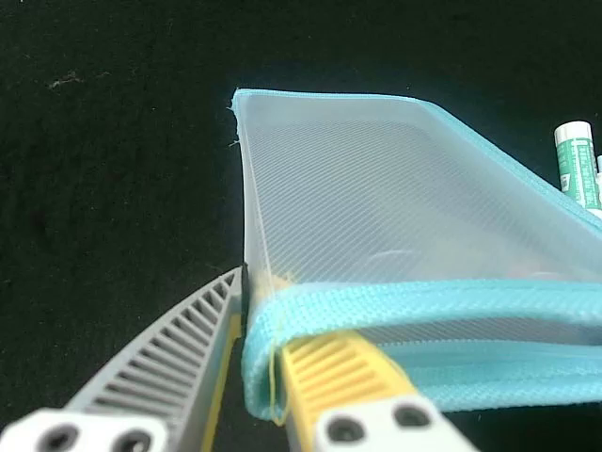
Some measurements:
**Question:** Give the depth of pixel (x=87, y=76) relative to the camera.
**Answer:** 291 millimeters.

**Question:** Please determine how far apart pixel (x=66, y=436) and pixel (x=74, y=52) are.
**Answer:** 295 millimeters.

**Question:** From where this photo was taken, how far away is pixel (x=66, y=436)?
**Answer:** 70 millimeters.

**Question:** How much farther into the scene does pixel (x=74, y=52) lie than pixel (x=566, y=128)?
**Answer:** 63 millimeters.

